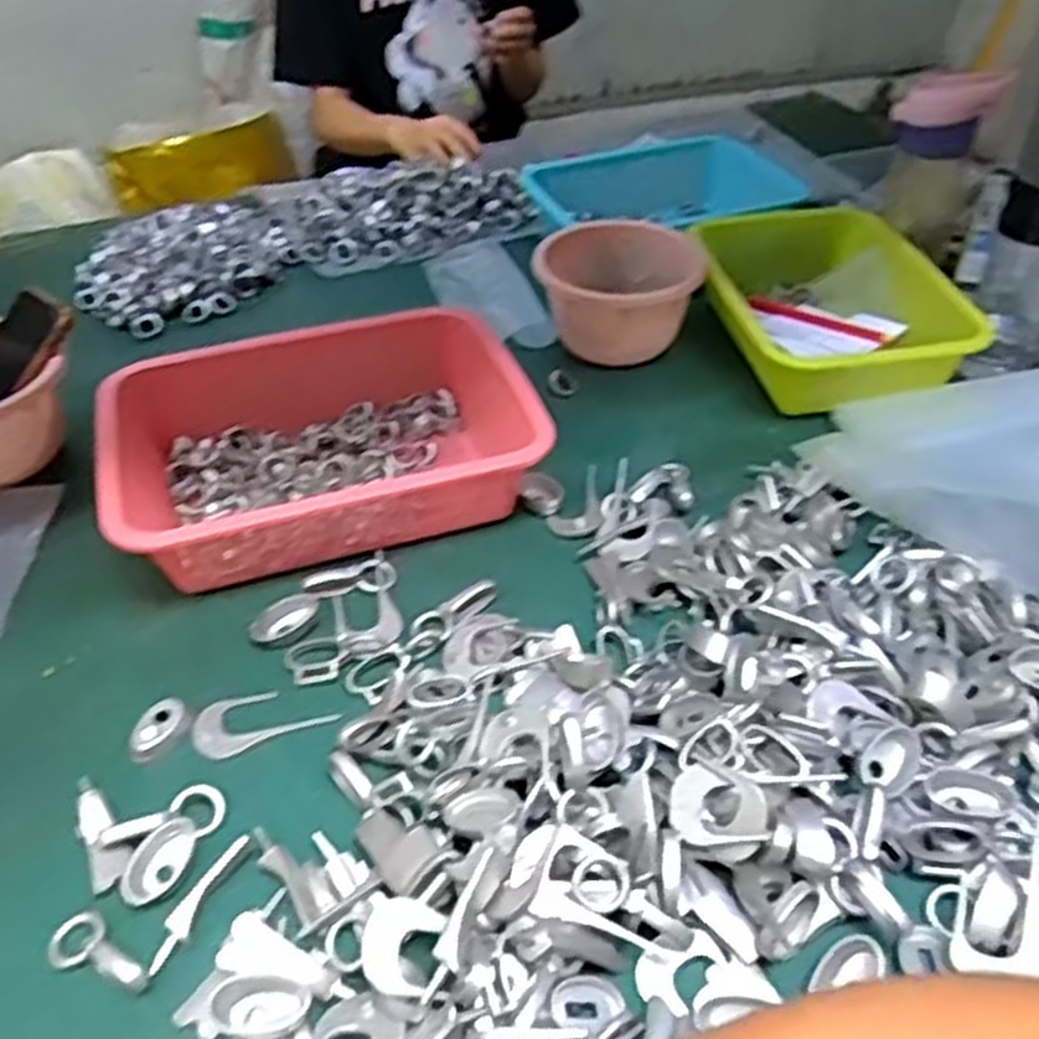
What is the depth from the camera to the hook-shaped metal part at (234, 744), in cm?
57.7
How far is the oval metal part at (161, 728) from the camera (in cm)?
56.6
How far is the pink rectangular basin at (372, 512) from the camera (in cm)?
71.8
